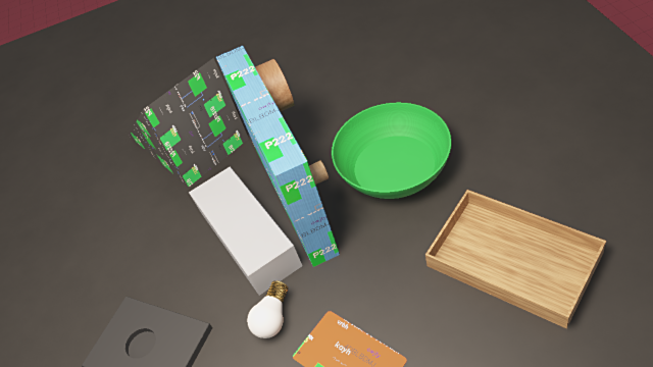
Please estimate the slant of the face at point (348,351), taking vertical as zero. 90 degrees
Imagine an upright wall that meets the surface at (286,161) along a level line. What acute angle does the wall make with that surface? 90 degrees
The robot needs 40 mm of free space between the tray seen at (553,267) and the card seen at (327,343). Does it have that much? Yes
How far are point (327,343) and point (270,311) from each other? 56 mm
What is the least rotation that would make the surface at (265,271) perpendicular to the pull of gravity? 89 degrees
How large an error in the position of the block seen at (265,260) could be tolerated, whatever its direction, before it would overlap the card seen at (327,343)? 57 mm
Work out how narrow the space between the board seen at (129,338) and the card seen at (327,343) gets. 86 mm
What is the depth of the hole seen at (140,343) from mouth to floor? 7 mm
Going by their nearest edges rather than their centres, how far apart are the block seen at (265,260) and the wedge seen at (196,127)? 44 mm
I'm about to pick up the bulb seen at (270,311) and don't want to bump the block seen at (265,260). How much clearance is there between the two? 7 mm
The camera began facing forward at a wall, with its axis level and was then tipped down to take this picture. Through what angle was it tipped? 49 degrees
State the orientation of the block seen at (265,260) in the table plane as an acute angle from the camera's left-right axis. 56 degrees
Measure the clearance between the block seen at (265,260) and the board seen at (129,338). 52 mm
